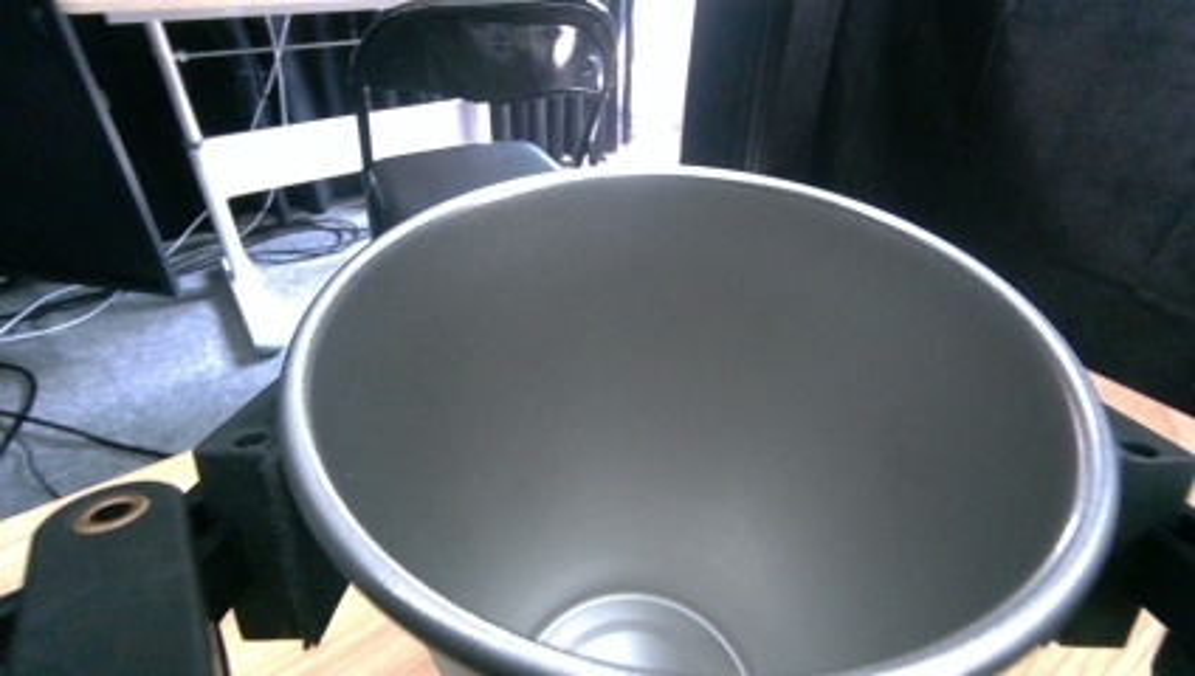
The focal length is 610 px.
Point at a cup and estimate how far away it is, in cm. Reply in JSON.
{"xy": [697, 435], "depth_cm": 13.5}
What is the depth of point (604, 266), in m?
0.120
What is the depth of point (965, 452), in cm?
8.5
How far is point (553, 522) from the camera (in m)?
0.135
